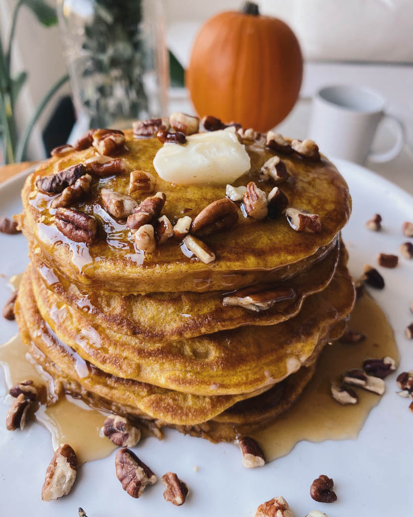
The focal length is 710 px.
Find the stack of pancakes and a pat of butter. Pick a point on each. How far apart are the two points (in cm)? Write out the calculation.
Stack of pancakes: pixel (178, 299), depth ≈ 26.9 cm
Pat of butter: pixel (203, 158), depth ≈ 27.5 cm
Gap across the image ≈ 5.5 cm
Depth gap = 27.5 − 26.9 = 0.6 cm
Total distance = √(gap across the image² + depth gap²) = √(5.5² + 0.6²) = 5.5 cm
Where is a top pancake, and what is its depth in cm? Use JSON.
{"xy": [169, 260], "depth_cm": 25.2}
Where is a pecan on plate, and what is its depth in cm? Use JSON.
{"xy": [60, 474], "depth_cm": 26.4}
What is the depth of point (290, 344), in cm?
28.3
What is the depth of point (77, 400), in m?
0.297
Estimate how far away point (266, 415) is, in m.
0.291
